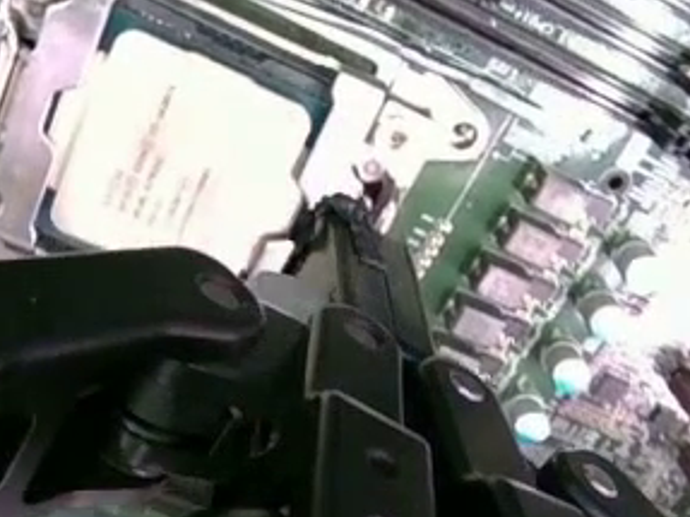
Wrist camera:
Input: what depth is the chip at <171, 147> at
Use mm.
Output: I'd estimate 178 mm.
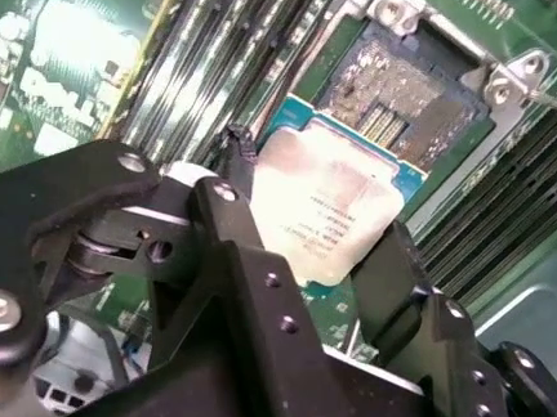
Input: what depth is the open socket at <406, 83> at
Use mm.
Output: I'd estimate 172 mm.
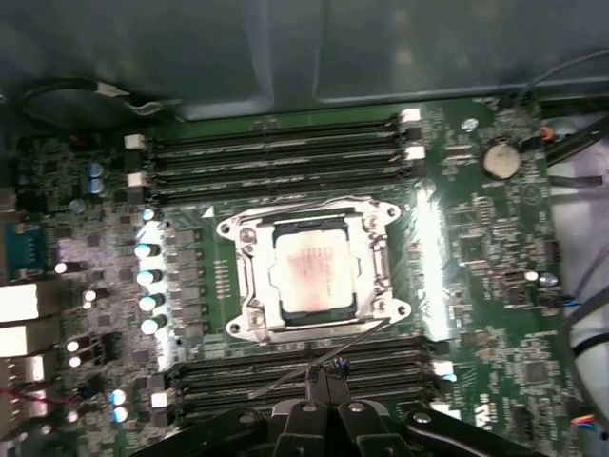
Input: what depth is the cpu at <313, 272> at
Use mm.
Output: I'd estimate 207 mm.
